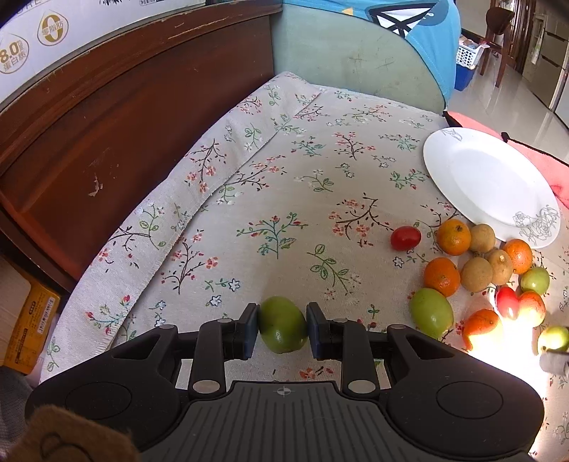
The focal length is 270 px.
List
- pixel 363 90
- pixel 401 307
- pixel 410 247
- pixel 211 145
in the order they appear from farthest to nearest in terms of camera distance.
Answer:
pixel 363 90
pixel 211 145
pixel 410 247
pixel 401 307

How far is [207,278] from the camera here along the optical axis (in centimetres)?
20.3

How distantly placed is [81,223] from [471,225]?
339mm

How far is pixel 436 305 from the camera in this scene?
0.500 ft

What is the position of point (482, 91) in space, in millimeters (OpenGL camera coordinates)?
(1448, 1134, -1294)

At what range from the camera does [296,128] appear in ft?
1.067

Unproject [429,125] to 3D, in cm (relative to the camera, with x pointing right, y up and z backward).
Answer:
(22.1, 18.4, -33.4)

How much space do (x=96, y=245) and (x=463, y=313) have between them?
11.64 inches

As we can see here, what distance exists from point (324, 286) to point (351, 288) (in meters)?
0.020

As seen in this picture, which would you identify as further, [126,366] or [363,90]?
[363,90]

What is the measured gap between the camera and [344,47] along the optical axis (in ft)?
1.113

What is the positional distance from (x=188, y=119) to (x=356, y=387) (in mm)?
274

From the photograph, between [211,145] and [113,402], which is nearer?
[113,402]

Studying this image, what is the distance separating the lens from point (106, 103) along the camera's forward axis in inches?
5.60

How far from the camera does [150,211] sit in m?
0.198

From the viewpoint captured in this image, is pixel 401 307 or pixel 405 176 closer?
pixel 401 307

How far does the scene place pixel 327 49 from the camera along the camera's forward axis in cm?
35.2

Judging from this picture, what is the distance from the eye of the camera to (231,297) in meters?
0.190

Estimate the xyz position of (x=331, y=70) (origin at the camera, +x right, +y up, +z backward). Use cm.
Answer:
(8.1, 30.3, -38.3)

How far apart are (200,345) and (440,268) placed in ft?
0.536

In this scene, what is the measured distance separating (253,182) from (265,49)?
0.261 m

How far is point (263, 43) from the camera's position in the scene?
325 mm

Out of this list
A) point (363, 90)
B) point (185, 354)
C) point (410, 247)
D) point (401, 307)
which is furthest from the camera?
point (363, 90)
